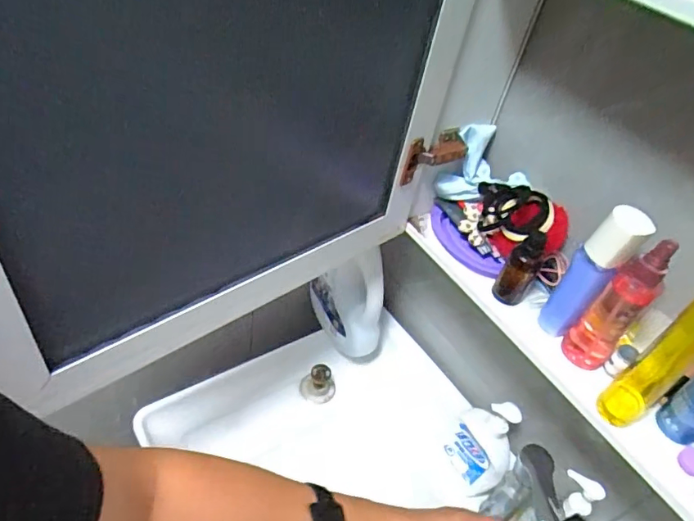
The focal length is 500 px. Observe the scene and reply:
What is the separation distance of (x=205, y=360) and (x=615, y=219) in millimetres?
673

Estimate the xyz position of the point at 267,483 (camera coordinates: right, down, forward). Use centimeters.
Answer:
(-7.0, 19.6, 44.2)

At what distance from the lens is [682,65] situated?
46.3 centimetres

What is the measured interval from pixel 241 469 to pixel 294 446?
41.6 centimetres

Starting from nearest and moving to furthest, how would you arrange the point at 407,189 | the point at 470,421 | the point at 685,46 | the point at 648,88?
the point at 685,46
the point at 648,88
the point at 407,189
the point at 470,421

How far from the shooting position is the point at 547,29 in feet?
1.760

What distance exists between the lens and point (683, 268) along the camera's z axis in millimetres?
570

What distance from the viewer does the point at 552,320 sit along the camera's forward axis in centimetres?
55.6

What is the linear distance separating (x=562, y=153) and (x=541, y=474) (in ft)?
1.322

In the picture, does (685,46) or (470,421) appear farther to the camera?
(470,421)

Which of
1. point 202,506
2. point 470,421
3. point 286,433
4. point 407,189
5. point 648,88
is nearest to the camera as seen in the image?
point 202,506

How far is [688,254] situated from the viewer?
0.561m

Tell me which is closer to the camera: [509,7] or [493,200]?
[509,7]

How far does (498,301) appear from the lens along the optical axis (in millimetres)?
597

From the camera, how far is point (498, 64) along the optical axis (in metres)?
0.573

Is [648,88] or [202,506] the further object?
[648,88]

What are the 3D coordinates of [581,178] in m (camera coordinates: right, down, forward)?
(0.279, -0.097, 0.599)

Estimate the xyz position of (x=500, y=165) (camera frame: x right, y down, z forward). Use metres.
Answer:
(0.206, -0.128, 0.676)

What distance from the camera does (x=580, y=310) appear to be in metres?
0.530

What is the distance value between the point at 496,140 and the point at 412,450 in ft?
1.655

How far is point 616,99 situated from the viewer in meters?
0.528

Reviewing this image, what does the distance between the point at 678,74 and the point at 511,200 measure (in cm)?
19.4

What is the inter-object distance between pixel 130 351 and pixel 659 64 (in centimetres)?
55.9
